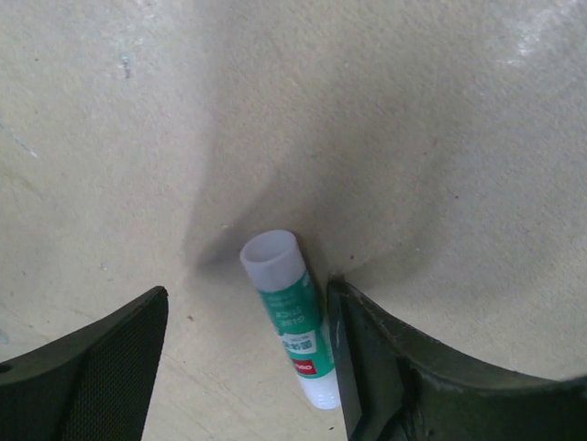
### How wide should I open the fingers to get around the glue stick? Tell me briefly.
It measures about 0.8 in.

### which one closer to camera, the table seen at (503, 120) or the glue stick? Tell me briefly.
Pretty sure it's the table.

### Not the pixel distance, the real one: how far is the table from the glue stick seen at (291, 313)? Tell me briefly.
approx 3.6 in

